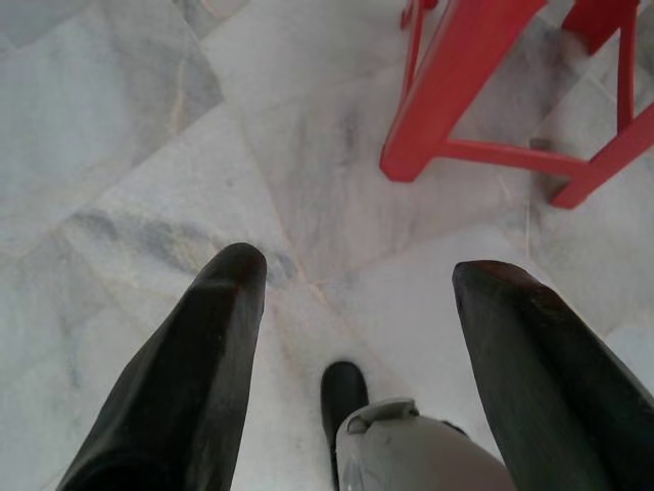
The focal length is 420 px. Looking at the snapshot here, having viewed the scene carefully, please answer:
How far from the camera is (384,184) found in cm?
68.4

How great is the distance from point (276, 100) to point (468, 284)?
690 mm

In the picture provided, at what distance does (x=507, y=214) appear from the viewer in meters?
0.674

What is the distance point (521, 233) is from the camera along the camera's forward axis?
668 mm

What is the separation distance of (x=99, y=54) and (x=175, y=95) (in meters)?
0.173

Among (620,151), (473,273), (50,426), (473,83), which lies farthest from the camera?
(50,426)

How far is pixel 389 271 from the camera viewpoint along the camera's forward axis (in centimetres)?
65.6

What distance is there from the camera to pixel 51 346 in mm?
647

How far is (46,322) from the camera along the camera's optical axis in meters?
0.655

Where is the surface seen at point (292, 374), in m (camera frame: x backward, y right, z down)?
(-0.627, -0.056, 0.194)

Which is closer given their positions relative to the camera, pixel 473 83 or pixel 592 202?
pixel 473 83

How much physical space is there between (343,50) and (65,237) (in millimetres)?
573

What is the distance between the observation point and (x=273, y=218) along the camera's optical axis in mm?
676

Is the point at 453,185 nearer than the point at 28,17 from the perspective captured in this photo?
Yes

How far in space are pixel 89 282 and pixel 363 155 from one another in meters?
0.490

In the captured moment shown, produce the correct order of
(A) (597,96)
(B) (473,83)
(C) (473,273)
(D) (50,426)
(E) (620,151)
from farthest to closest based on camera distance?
(A) (597,96) → (D) (50,426) → (E) (620,151) → (B) (473,83) → (C) (473,273)

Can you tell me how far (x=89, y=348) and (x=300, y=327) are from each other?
1.089 feet

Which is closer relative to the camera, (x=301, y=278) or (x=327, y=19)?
(x=301, y=278)

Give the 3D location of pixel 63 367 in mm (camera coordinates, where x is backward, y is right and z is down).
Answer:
(-640, -413, 188)

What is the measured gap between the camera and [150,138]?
27.96 inches

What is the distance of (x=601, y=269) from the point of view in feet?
2.156

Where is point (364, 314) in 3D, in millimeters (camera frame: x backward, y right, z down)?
(-643, 53, 106)

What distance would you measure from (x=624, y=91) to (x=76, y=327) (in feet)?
2.862
